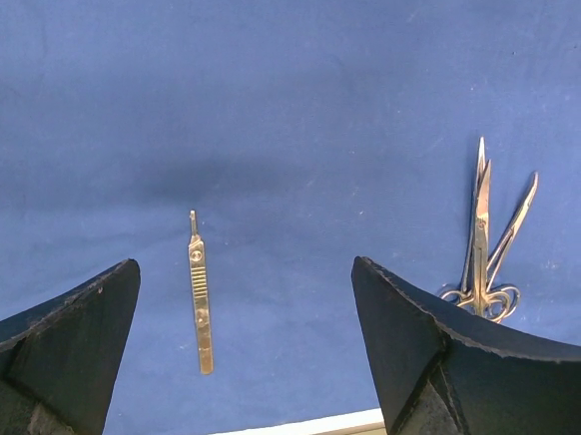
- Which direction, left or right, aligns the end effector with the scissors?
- right
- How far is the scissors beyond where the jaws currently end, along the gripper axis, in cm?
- 5.4 centimetres
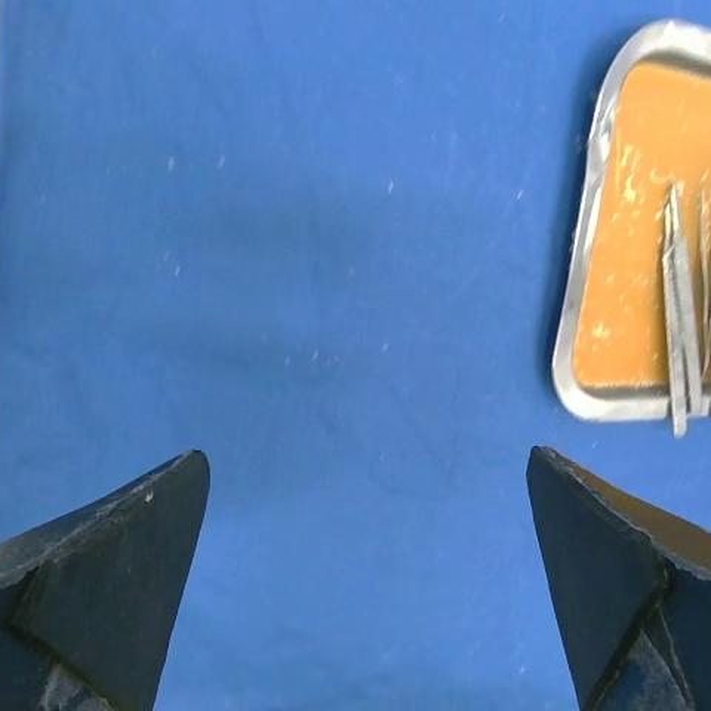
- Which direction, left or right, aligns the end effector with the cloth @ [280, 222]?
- left
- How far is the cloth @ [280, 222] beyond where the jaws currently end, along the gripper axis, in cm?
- 11.1 centimetres
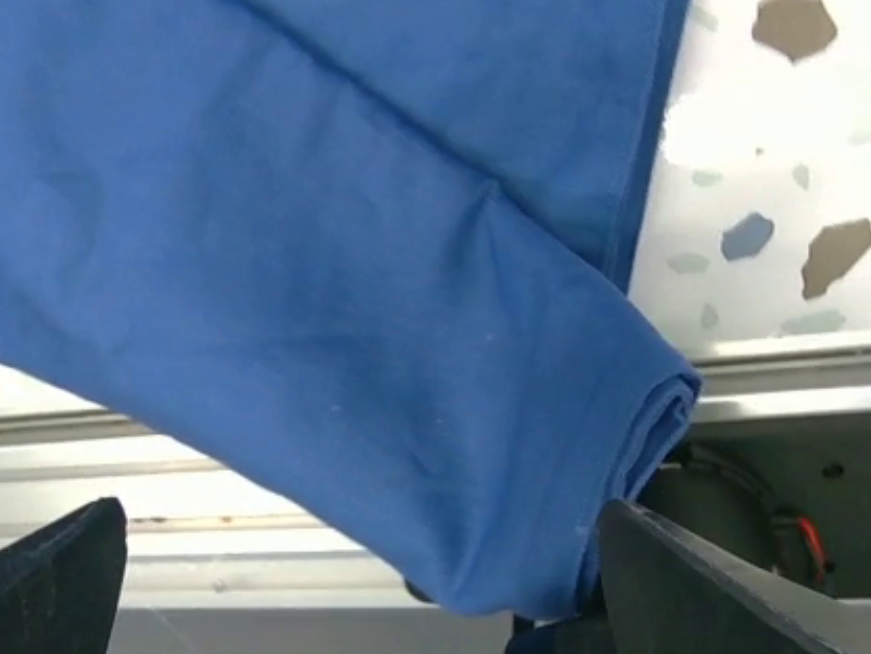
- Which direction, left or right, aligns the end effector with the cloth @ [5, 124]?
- left
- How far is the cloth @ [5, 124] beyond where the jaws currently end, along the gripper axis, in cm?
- 14.0 centimetres
